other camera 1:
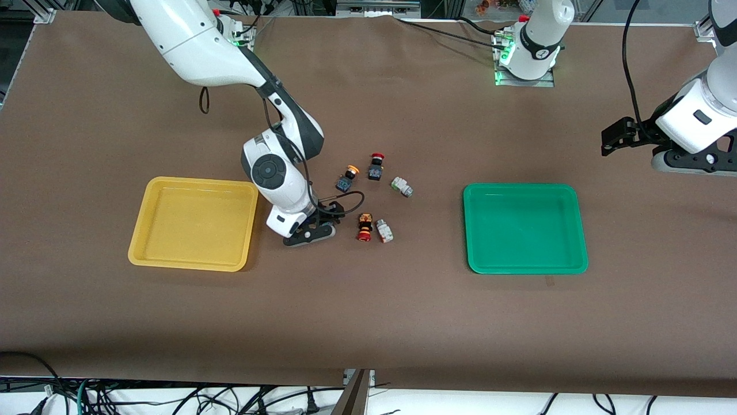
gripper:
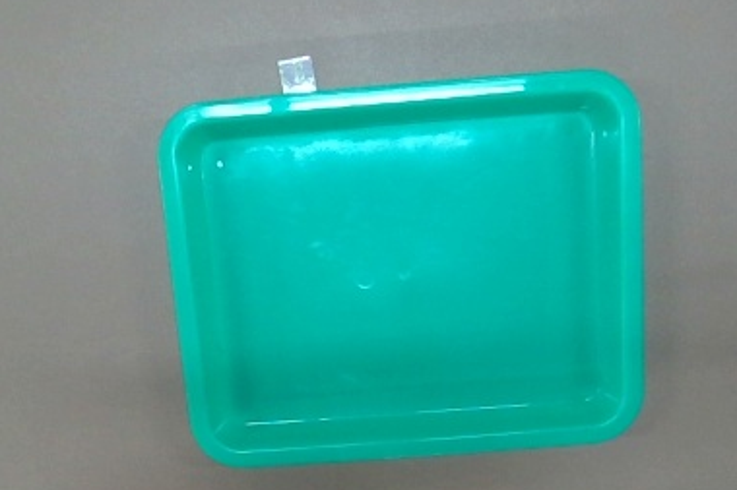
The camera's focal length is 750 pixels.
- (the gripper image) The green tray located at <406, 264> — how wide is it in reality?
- Roughly 33.3 centimeters.
